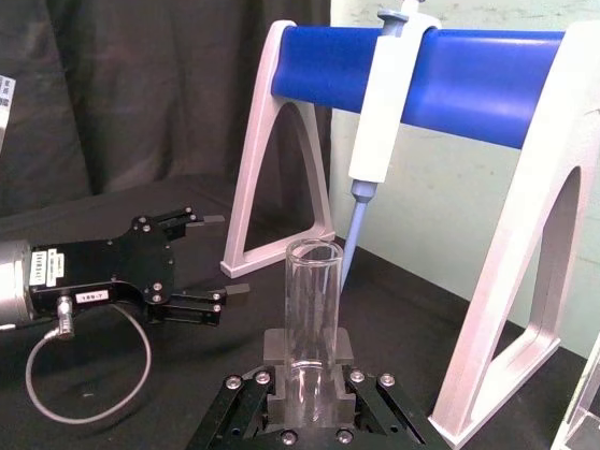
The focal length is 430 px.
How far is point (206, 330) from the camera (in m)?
0.41
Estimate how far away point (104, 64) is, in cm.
65.3
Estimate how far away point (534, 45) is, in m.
0.25
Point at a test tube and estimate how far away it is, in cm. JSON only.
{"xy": [311, 394], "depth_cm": 14.1}
